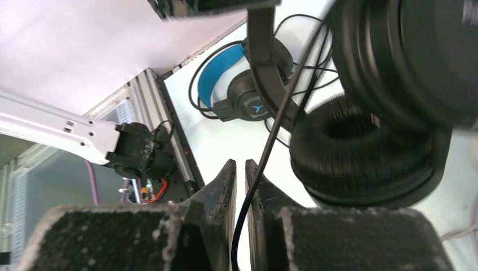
**Were the blue-banded headphones seen at 241,106 and the large black ear cup seen at 361,163 swapped, would the camera then see the blue-banded headphones seen at 241,106 to the right or left of the large black ear cup seen at 361,163?
Options: left | right**
right

**If this were one lens of a stereo pair, which would show the smaller disparity between left and right images: the large black ear cup seen at 361,163 or the blue-banded headphones seen at 241,106?
Options: the large black ear cup | the blue-banded headphones**
the blue-banded headphones

**Seen by the camera, which item is not farther right, the blue-banded headphones seen at 241,106 or the large black ear cup seen at 361,163?
Options: the blue-banded headphones | the large black ear cup**
the blue-banded headphones

**A horizontal line sweeps down the photo from the top edge. Which of the blue-banded headphones seen at 241,106 or the large black ear cup seen at 361,163 does it touch first?
Options: the large black ear cup | the blue-banded headphones**
the blue-banded headphones

